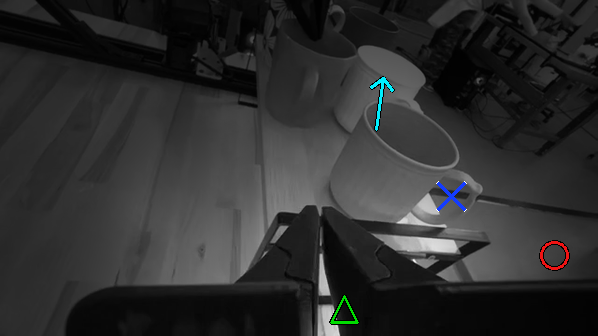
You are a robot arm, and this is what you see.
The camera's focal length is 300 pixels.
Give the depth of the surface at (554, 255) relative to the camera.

The estimated depth of the surface at (554, 255) from the camera is 2.03 metres.

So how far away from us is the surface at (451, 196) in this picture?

The picture puts the surface at (451, 196) at a depth of 2.11 metres.

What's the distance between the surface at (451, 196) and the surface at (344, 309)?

The surface at (344, 309) lies at a distance from the surface at (451, 196) of about 2.30 metres.

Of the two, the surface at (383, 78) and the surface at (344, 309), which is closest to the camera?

In the depth comparison of the surface at (383, 78) and the surface at (344, 309), the closer one is the surface at (344, 309).

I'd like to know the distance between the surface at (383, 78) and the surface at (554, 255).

Going straight from the surface at (383, 78) to the surface at (554, 255) covers 2.48 metres.

